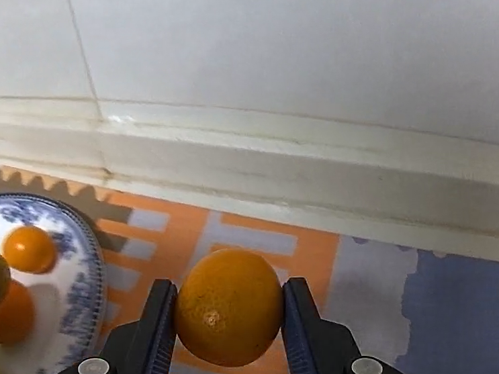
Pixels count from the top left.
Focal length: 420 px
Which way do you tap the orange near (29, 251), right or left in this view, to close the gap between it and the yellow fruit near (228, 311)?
right
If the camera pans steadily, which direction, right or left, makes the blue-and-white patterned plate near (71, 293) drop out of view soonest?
right
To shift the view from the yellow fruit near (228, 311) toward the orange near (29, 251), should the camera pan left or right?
left
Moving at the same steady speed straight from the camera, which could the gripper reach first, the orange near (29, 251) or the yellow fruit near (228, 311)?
the yellow fruit
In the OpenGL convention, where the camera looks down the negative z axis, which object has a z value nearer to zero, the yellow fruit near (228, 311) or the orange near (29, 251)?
the yellow fruit
